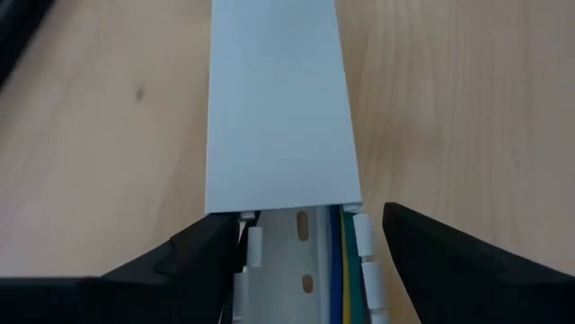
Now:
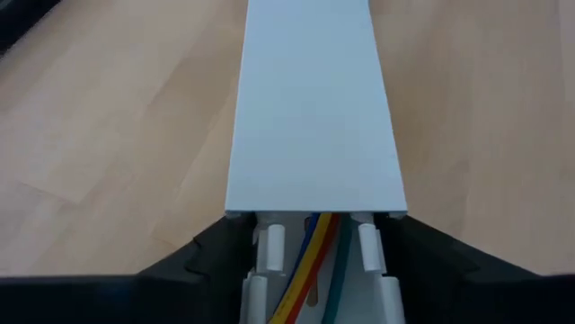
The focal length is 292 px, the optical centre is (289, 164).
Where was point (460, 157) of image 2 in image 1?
out of view
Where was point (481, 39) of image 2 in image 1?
[541, 179]
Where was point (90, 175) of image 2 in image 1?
out of view
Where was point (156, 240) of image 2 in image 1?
out of view
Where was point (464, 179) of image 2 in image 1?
out of view
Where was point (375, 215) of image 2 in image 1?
on the gripper
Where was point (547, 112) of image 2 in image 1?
out of view
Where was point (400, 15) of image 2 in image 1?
[430, 141]
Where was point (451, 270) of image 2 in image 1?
on the gripper
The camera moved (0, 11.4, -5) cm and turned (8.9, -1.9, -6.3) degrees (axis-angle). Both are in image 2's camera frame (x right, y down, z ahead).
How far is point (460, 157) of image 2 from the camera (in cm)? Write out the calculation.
In image 1: out of view, so can't triangulate
Depth by eye ≈ 13.9 cm
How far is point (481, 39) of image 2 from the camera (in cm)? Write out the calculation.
In image 1: (541, 179)
Lens distortion: small
Without the rotation = (541, 179) rotated by (-8.9, 1.9, 6.3) degrees = (560, 256)
Disparity in y = 256 − 39 = 217 px
Pixels from centre = 256 − 164 = 92 px
Depth = (focal length × move down − pixels from centre × move ahead) / disparity = (292 × 11.4 − 92 × (-5)) / 217 = (3328.8 − (-460)) / 217 = 3788.8 / 217 = 17.5 cm
